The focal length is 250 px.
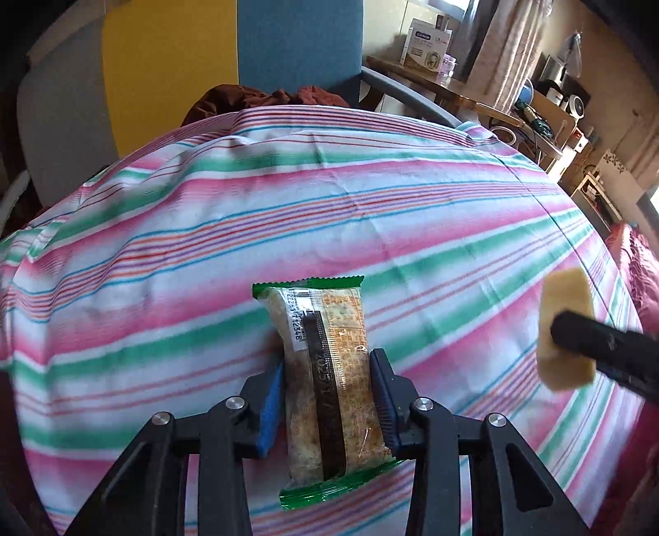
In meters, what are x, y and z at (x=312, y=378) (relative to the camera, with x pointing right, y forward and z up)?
(-0.006, 0.101, -0.037)

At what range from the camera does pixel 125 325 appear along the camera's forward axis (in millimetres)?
119

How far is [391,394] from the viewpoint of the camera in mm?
84

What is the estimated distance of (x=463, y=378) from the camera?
135 mm

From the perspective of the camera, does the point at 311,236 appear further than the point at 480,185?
No

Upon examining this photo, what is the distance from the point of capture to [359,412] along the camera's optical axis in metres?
0.097

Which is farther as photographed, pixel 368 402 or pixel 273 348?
pixel 273 348

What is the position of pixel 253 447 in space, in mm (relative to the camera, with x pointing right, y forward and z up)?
(-22, 63, -48)

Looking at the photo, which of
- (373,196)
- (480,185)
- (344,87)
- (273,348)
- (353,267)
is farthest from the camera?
(344,87)

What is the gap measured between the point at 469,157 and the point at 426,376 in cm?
32.6

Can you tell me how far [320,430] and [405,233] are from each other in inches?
6.08

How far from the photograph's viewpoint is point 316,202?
0.627 ft

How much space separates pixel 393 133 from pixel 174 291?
304 mm

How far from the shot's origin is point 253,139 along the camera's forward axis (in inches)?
7.55

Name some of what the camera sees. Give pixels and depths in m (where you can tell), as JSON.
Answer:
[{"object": "striped cloth", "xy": [206, 231], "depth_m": 0.162}, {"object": "wooden desk", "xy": [437, 87], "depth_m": 0.536}, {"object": "yellow sponge", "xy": [568, 292]}, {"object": "white box", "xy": [426, 43]}, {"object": "snack packet", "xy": [325, 379], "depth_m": 0.101}]

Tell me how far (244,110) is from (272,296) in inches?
8.40

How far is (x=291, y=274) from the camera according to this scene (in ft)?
0.511

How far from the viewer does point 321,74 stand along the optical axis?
534mm
